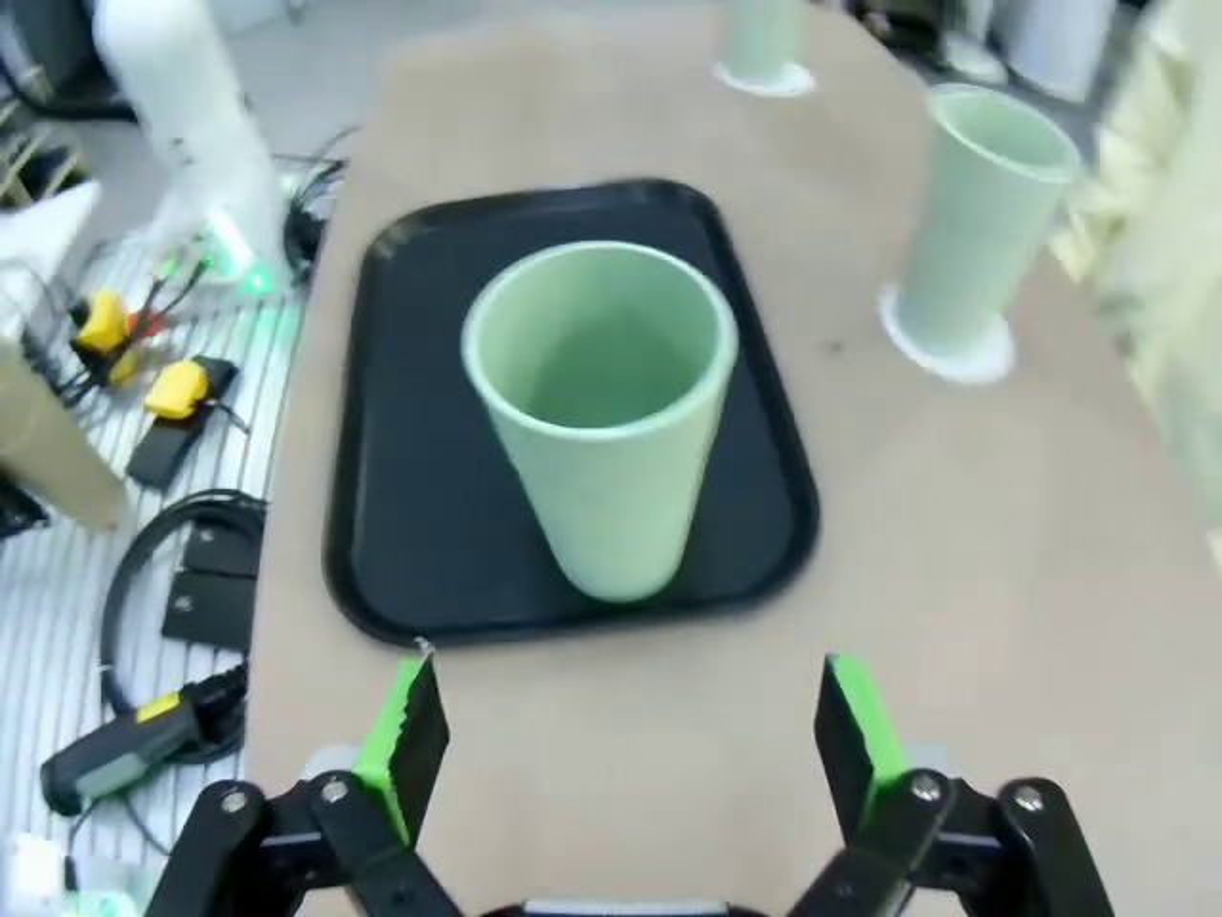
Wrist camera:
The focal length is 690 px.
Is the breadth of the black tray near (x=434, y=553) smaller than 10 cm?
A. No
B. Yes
A
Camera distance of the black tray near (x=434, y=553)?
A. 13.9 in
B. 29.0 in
A
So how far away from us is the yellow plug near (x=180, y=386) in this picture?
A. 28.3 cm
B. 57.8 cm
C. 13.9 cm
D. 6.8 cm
B
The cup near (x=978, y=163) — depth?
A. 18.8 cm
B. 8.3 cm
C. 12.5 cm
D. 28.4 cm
D
